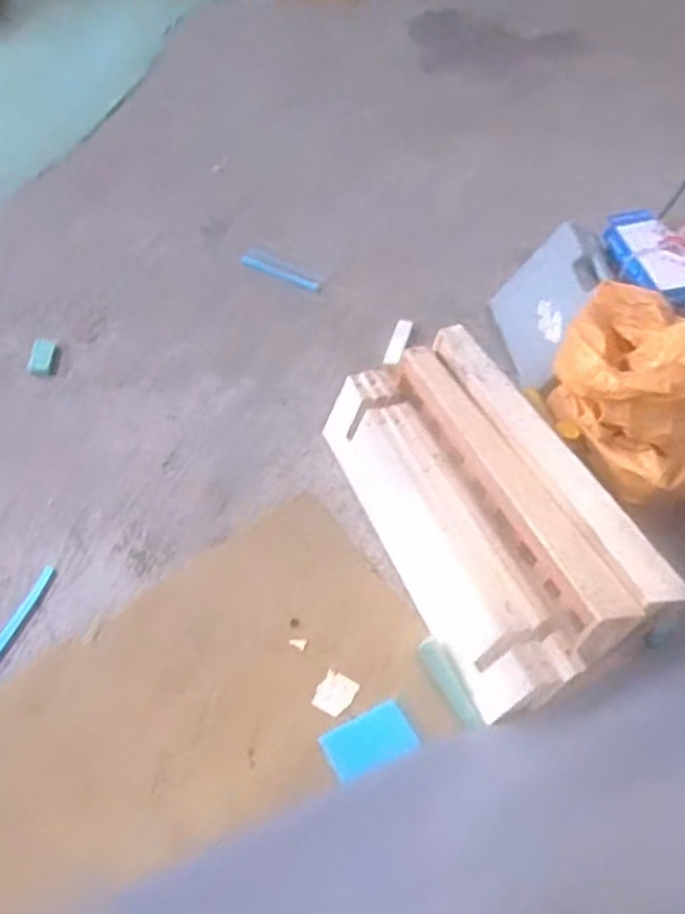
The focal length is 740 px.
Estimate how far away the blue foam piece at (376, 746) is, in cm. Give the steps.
Edges: (327, 763), (410, 720)
Physical size ≈ 18.0 cm
Size in the image = √((410 − 327)² + (763 − 720)²) = 93 px
Depth = focal length × physical size / size in the image = 740 × 18.0 / 93 = 143.2 cm
